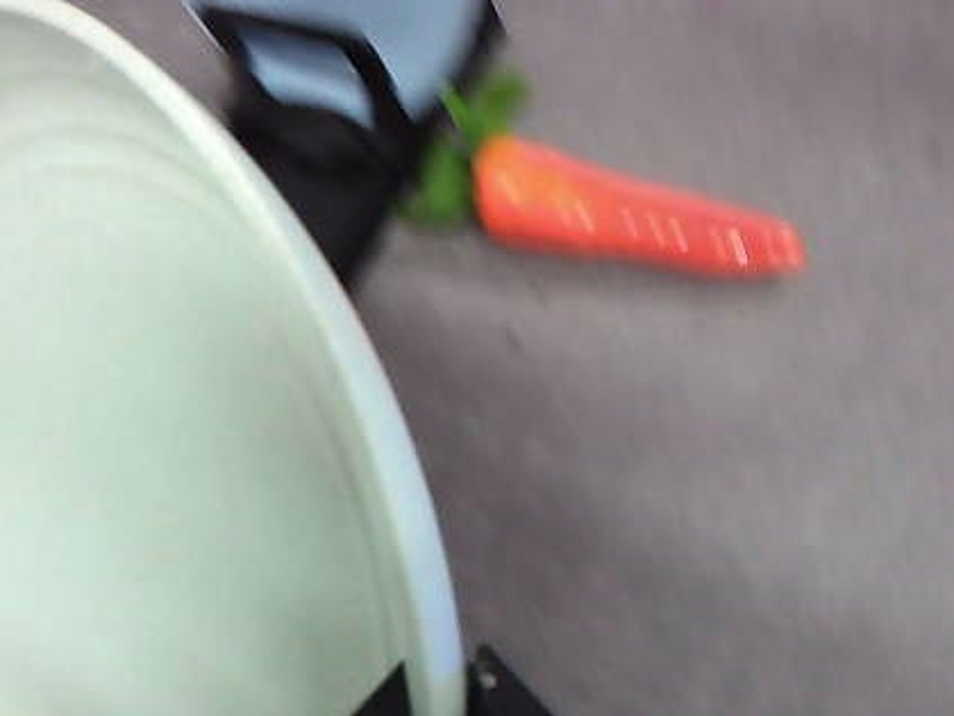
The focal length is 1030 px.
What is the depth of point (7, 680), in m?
0.206
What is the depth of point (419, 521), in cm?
10.6
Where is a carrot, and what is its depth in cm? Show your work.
Location: (548, 201)
Opposite edges: (473, 179), (781, 274)
Size in the image = √((781 - 473)² + (274 - 179)²) = 322 px
Actual size ≈ 13.3 cm
Depth = focal length × actual size / size in the image = 1030 × 13.3 / 322 = 42.5 cm
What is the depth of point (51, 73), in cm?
15.5
